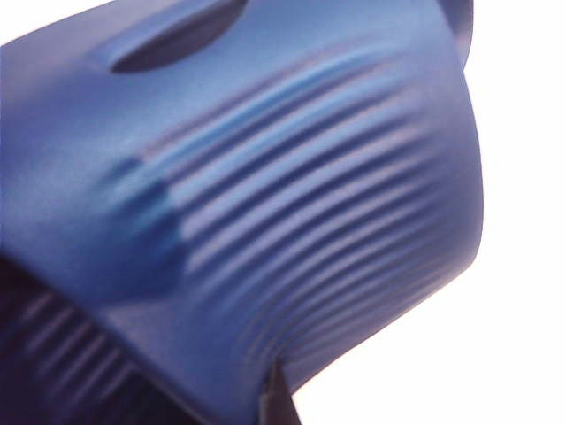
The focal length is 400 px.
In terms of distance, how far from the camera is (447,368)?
0.225 metres

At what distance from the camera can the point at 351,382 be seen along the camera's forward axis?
0.212 meters

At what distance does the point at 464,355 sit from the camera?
22.7 cm

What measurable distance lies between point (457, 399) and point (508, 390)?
3.4cm

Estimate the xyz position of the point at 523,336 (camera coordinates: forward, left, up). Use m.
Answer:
(0.235, -0.136, -0.071)

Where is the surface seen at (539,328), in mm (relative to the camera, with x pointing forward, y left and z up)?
(237, -146, -67)

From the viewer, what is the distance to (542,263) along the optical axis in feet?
0.781

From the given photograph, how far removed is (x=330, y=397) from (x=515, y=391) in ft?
0.369

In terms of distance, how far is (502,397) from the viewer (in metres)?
0.232

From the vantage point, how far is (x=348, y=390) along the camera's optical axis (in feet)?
0.696

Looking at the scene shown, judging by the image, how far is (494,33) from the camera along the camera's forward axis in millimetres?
229

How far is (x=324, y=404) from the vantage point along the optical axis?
20.9 cm

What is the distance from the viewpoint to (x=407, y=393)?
0.721 ft

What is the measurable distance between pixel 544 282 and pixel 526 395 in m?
0.067

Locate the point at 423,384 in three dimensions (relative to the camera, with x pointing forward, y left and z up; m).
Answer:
(0.222, -0.073, -0.094)
